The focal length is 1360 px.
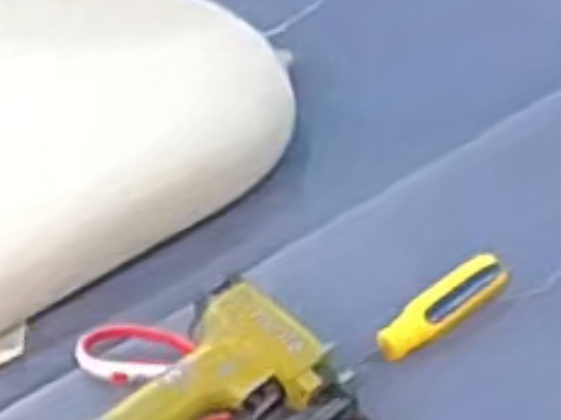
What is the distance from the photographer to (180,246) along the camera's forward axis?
3.448 ft

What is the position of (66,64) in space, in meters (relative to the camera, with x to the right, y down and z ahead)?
(-0.176, -0.120, 1.118)

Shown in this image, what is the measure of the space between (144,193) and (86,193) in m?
0.043

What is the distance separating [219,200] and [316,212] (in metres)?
0.082

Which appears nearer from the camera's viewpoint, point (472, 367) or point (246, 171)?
point (472, 367)

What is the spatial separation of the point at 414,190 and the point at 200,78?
197 mm

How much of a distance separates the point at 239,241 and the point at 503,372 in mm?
239

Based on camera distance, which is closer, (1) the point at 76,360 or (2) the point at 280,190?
(1) the point at 76,360

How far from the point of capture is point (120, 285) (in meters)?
1.018

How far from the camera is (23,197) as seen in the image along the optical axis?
1.002 metres

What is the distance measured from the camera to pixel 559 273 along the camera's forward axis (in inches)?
38.26

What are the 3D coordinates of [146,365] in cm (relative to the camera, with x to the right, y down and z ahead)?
(-9.0, 10.5, 91.4)

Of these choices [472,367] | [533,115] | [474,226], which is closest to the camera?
[472,367]

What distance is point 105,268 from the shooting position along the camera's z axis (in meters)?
0.997

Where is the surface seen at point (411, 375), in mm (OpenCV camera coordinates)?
(88, 111, 915)

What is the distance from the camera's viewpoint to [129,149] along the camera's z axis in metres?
1.044

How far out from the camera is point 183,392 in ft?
2.729

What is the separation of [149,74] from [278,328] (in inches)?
12.67

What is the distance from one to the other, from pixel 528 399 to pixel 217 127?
0.332 m

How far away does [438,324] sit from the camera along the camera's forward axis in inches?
37.02

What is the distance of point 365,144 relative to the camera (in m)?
1.171

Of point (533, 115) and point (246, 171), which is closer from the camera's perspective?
point (246, 171)

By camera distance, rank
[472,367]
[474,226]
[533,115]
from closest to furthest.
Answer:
1. [472,367]
2. [474,226]
3. [533,115]
